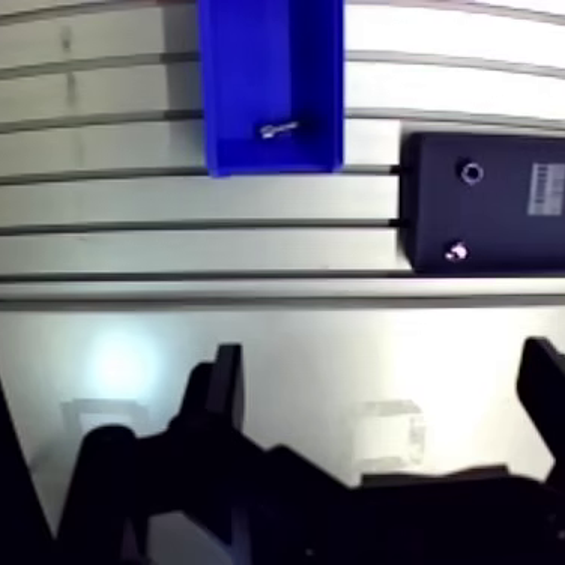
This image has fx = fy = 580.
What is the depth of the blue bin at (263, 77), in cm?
41.5
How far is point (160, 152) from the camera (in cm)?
48.4
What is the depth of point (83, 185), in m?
0.493
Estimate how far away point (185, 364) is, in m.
0.562
